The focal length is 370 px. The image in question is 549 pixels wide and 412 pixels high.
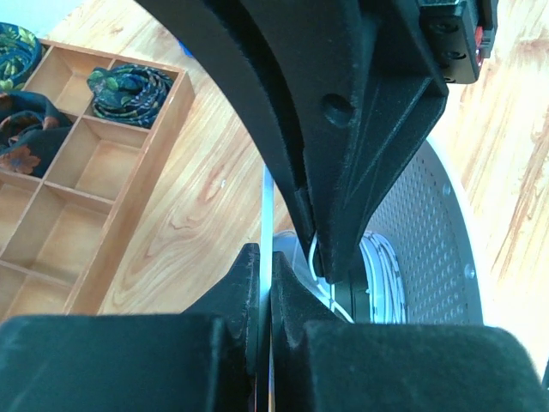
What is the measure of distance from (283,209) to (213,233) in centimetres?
7.9

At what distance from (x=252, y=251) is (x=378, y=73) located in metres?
0.073

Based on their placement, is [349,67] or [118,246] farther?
[118,246]

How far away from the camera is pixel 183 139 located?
1.433ft

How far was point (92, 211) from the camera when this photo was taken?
398 mm

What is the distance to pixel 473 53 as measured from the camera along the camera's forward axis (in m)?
0.106

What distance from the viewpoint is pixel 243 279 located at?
0.106 metres

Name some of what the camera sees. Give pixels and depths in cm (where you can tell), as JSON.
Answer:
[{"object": "wooden divided tray", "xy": [26, 214], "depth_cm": 35.1}, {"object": "hub", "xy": [383, 279], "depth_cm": 16.4}, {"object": "thin white cable", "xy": [313, 262]}]

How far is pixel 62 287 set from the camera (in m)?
0.367

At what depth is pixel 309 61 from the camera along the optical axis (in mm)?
76

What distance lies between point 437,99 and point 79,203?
37.3 cm

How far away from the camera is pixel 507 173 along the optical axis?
407mm

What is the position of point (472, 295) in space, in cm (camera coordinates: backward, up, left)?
(-11.0, -2.7, -5.9)

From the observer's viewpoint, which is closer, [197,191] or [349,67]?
[349,67]

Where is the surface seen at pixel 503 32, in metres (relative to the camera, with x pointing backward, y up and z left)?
(-0.488, 0.228, -0.301)

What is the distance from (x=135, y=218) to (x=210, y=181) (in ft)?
0.294

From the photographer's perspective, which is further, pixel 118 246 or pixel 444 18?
pixel 118 246

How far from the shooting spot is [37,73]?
1.389 feet
